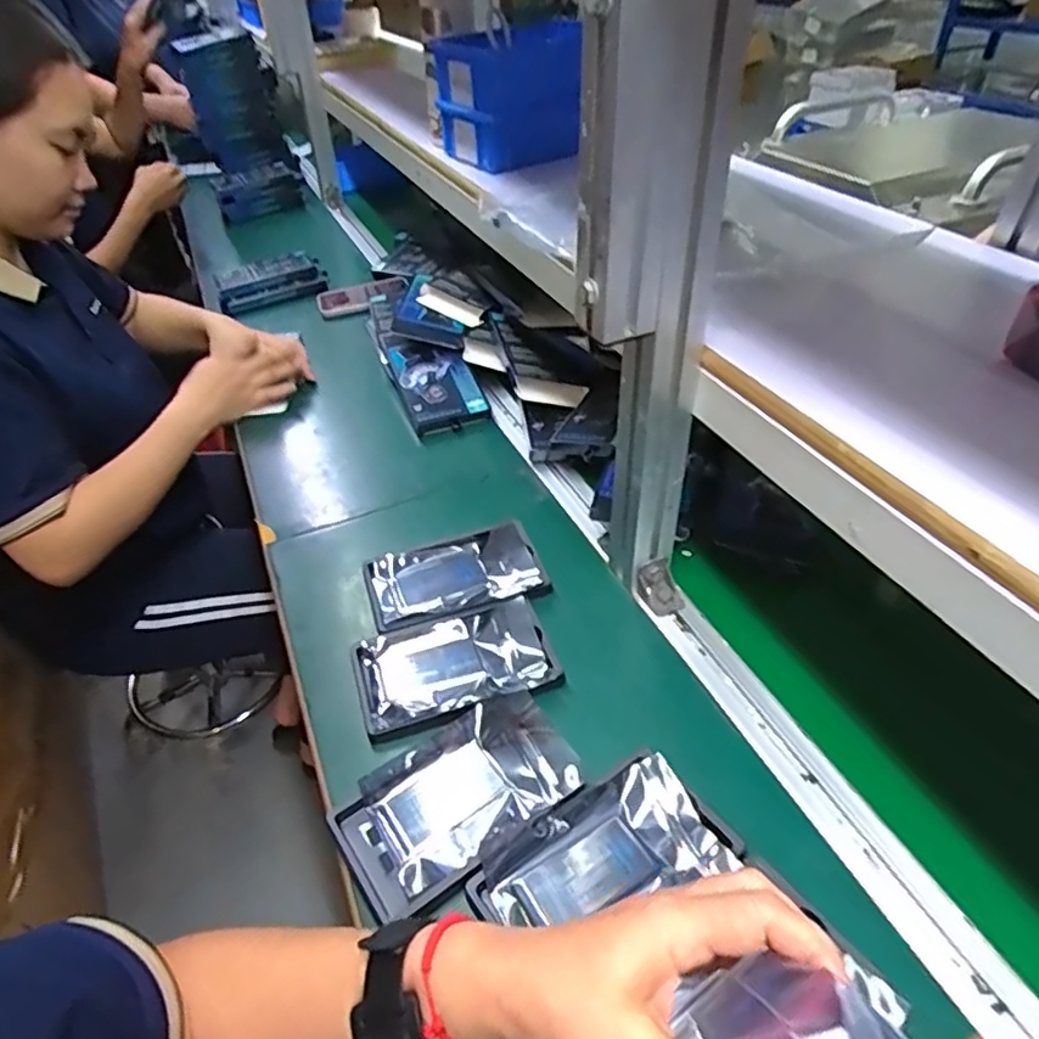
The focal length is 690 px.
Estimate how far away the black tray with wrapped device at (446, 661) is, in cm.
57.1
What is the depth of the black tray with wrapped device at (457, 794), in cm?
48.7
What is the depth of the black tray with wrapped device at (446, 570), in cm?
64.6
